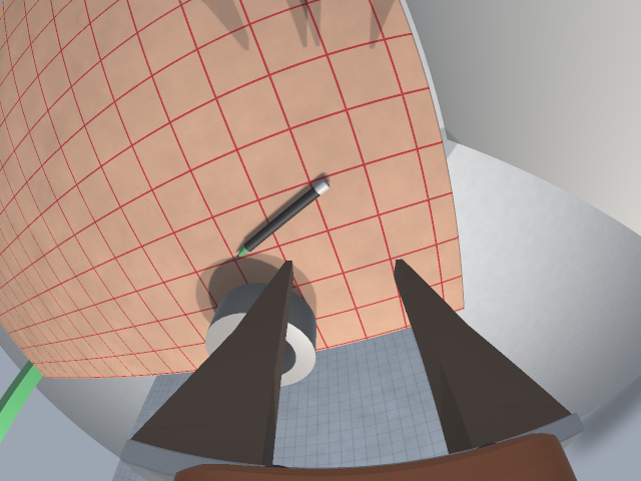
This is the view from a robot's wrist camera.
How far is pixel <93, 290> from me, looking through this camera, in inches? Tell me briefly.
Seen from the camera, pixel <93, 290> lies at a depth of 12.2 inches.
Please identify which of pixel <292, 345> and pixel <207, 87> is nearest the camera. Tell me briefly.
Between pixel <292, 345> and pixel <207, 87>, the one that comes first in depth is pixel <207, 87>.
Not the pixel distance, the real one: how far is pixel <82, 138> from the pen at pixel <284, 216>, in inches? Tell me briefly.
The distance from pixel <82, 138> to the pen at pixel <284, 216> is 9.2 inches.
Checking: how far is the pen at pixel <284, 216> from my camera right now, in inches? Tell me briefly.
The camera is separated from the pen at pixel <284, 216> by 10.0 inches.
